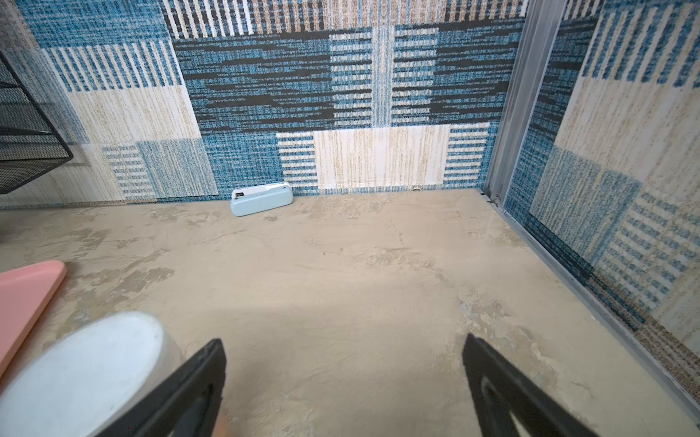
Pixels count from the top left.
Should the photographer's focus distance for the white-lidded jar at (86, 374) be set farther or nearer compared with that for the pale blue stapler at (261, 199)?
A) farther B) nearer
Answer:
B
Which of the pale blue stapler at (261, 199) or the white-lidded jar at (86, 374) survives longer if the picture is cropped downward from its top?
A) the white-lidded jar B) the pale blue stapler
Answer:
A
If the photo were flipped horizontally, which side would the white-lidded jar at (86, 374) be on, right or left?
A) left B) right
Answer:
B
